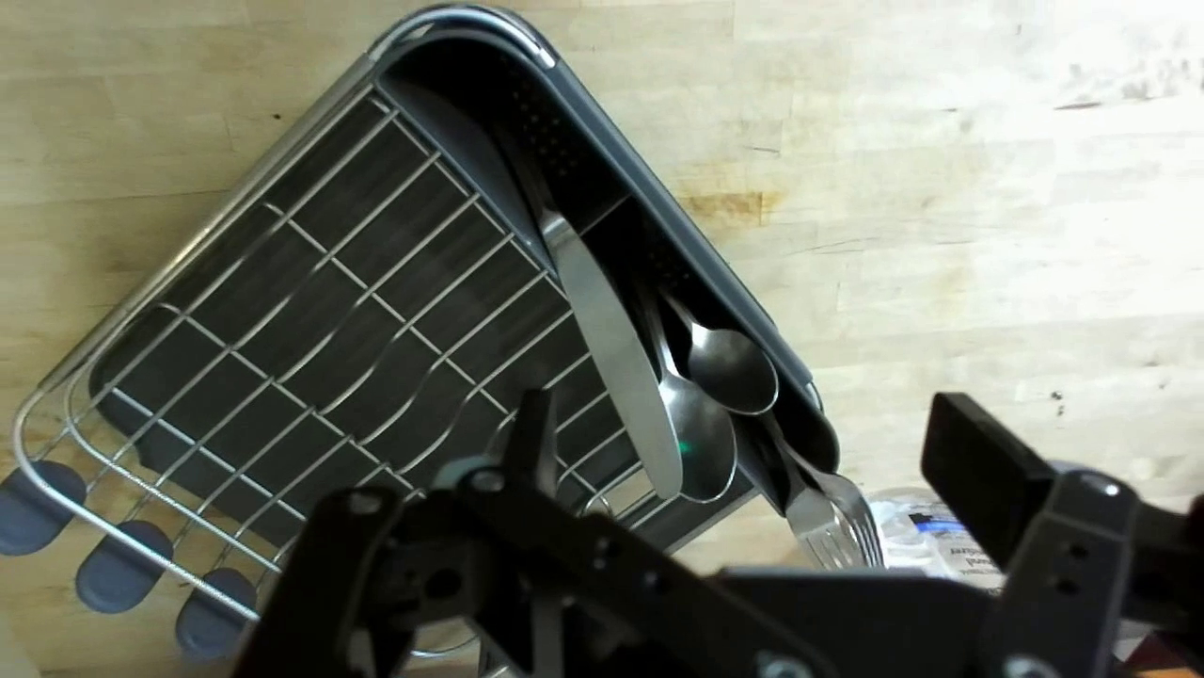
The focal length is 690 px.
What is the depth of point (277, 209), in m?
0.39
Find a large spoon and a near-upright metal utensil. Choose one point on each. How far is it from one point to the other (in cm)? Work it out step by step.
Large spoon: at (704, 429), depth ≈ 30.8 cm
Near-upright metal utensil: at (729, 365), depth ≈ 32.2 cm
Gap across the image ≈ 3.1 cm
Depth gap = 32.2 − 30.8 = 1.4 cm
Straight-line distance = √(gap across the image² + depth gap²) = √(3.1² + 1.4²) = 3.4 cm
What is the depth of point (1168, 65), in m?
0.45
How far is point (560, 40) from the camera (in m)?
0.41
